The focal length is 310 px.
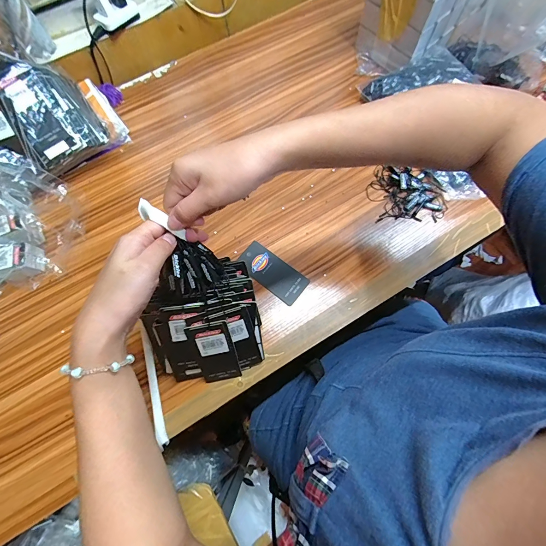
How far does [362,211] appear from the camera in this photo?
492mm

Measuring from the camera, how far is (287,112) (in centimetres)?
57.7

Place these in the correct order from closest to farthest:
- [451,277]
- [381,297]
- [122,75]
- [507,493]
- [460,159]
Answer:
1. [507,493]
2. [460,159]
3. [381,297]
4. [122,75]
5. [451,277]

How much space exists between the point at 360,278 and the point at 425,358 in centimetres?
19.7

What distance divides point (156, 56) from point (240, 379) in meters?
0.640

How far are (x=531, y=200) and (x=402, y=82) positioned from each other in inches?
15.32

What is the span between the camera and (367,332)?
0.516 meters

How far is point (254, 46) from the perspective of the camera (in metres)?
0.622

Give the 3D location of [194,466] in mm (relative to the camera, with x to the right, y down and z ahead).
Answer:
(-137, 338, 533)

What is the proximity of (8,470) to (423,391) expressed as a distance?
1.650ft

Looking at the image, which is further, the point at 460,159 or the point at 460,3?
the point at 460,3

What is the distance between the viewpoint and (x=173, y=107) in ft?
1.893

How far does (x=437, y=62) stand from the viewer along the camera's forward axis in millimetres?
522

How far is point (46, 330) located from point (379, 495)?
0.472 metres

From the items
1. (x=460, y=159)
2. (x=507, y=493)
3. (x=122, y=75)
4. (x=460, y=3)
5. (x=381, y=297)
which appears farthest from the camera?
(x=122, y=75)

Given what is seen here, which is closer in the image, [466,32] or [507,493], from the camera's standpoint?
[507,493]

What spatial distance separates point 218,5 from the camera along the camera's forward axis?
0.598m

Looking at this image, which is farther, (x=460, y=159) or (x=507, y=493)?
(x=460, y=159)

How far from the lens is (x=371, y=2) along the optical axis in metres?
0.530

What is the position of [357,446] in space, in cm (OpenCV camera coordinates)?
(7.0, 14.3, 25.3)

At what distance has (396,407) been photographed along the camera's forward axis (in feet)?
0.875

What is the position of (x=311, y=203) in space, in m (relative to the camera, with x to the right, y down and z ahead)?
(0.062, -0.115, 0.502)

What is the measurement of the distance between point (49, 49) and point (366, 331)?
720 millimetres
